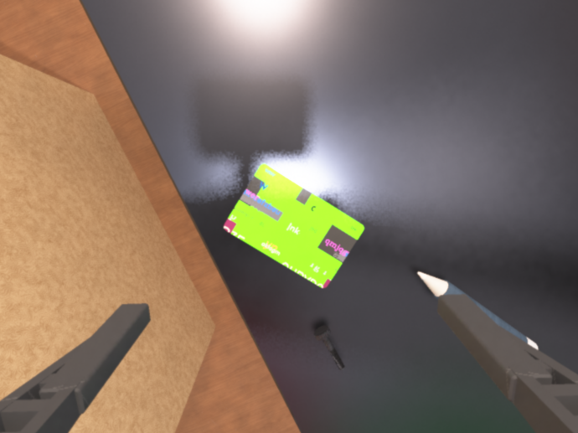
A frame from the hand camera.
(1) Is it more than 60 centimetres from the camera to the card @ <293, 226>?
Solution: no
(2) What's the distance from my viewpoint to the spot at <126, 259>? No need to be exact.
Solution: ~85 centimetres
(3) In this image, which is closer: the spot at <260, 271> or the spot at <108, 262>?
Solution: the spot at <260, 271>
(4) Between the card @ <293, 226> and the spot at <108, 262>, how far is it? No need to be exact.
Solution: ~67 centimetres
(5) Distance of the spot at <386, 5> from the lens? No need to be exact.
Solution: ~23 centimetres
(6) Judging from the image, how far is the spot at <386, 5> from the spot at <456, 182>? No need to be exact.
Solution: ~13 centimetres
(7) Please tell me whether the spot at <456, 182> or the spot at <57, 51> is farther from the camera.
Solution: the spot at <57, 51>
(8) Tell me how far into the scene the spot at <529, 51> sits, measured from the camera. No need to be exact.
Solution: ~24 centimetres
